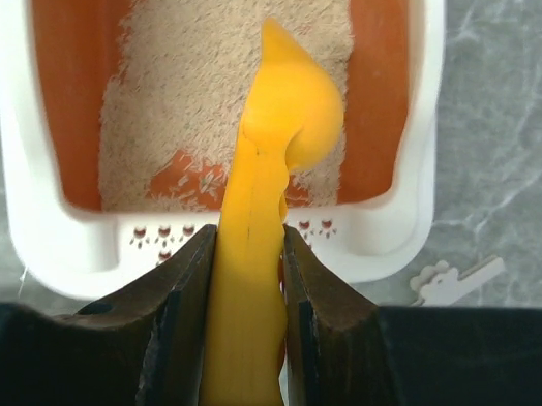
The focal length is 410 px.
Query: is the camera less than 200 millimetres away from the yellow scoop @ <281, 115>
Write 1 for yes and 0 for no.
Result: 1
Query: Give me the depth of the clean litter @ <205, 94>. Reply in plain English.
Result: The camera is 359 millimetres from the clean litter @ <205, 94>.
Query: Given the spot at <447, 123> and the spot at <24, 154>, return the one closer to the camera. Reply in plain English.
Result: Should be the spot at <24, 154>.
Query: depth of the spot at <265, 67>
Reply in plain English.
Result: Approximately 179 millimetres.
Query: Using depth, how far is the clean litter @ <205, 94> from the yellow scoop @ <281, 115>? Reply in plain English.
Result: Somewhere around 211 millimetres.
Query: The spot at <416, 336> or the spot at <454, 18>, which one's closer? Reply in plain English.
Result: It's the spot at <416, 336>.
